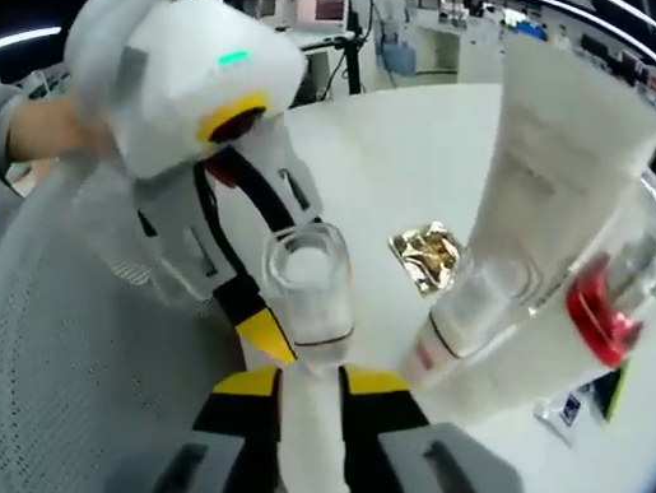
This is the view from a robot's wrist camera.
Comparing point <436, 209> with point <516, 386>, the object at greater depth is point <436, 209>.
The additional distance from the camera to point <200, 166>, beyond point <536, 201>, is 4.4 cm.
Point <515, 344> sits 16.1 cm from the camera.
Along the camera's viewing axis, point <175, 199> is 10.5 cm out.
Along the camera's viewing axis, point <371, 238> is 24.4 cm out.
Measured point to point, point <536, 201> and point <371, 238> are 17.8 cm apart.
